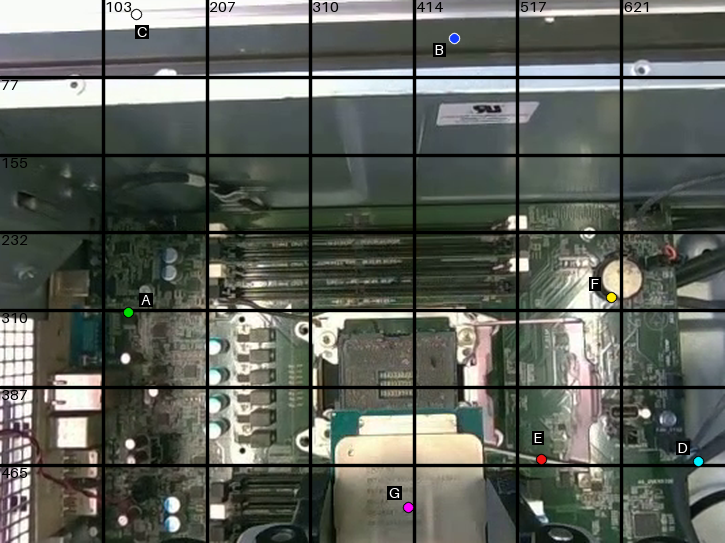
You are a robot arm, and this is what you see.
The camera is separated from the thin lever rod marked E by 26.1 cm.
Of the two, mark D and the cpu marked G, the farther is mark D.
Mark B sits 13.0 cm from the camera.
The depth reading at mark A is 27.9 cm.
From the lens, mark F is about 26.7 cm away.
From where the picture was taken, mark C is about 13.4 cm away.
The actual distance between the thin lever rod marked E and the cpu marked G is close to 13.6 cm.
